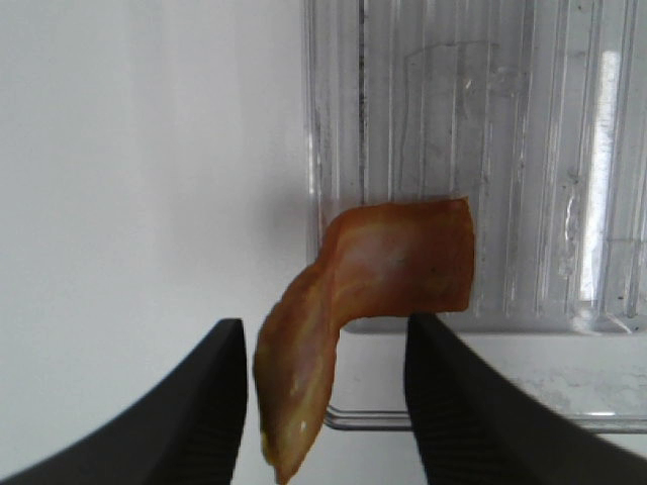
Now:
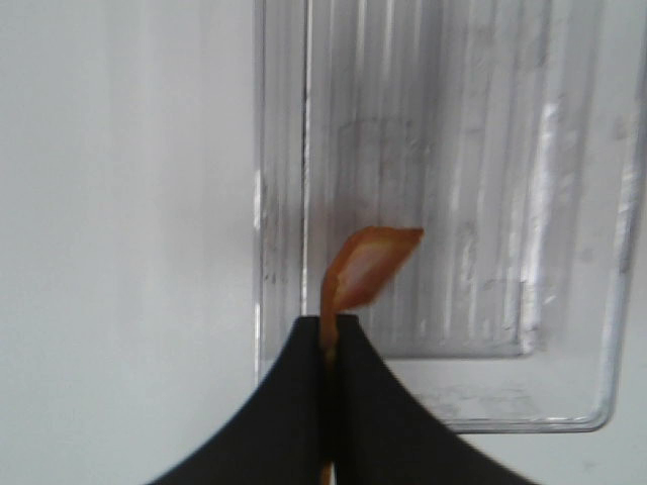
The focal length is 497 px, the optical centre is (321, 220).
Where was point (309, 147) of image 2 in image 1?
[370, 82]
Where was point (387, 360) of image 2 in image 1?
[466, 334]
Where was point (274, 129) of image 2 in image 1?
[327, 63]
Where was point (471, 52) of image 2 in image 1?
out of view
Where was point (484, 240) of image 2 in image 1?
[592, 190]
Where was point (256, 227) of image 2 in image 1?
[309, 183]
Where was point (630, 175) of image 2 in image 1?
out of view
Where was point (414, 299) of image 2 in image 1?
[502, 264]
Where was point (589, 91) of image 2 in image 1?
out of view
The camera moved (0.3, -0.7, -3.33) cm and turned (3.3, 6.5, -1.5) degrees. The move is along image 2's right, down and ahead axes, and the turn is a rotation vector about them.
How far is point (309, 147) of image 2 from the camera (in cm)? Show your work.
Match in image 1: (370, 82)
Lens distortion: small
Without the rotation = (370, 82) rotated by (-3.3, -6.5, 1.5) degrees = (316, 114)
Parallax in y = 114 - 147 = -33 px
Pixels from centre = 114 - 220 = -106 px
Depth = (focal length * move down - pixels from centre * move ahead) / parallax = (497 * (-0.7) - (-106) * (-3.33)) / (-33) = (-347.9 - 352.98) / (-33) = -700.88 / (-33) = 21.2 cm
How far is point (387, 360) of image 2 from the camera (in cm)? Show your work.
Match in image 1: (466, 334)
Lens distortion: small
Without the rotation = (466, 334) rotated by (-3.3, -6.5, 1.5) degrees = (405, 364)
Parallax in x = 405 - 387 = 18 px
Pixels from centre = 405 - 321 = 84 px
Depth = (focal length * move right - pixels from centre * move ahead) / parallax = (497 * 0.3 - 84 * (-3.33)) / 18 = (149.1 - (-279.72)) / 18 = 428.82 / 18 = 23.8 cm
